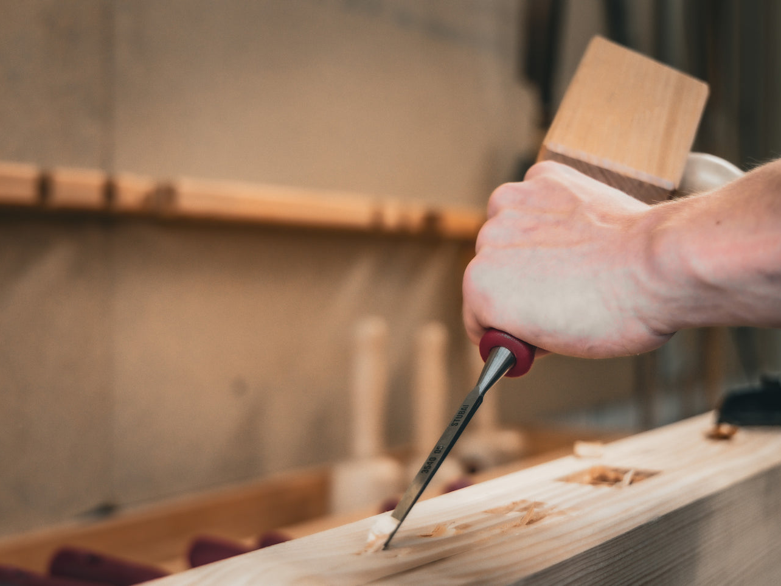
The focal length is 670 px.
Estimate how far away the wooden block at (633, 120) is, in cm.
42.7
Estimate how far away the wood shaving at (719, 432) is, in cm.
52.7
